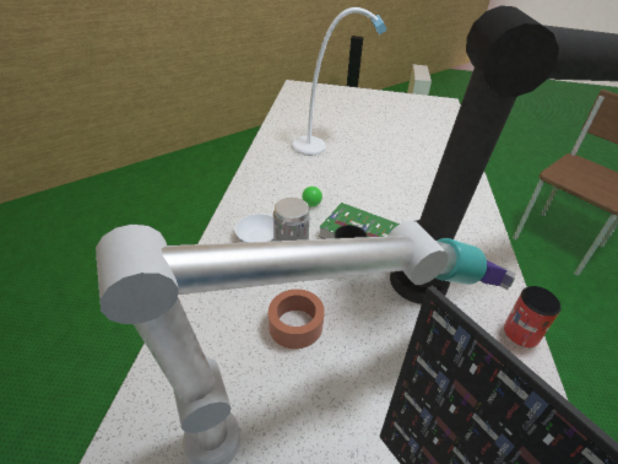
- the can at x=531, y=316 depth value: 748 millimeters
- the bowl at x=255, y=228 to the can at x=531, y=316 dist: 655 millimeters
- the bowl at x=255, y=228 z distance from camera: 1049 millimeters
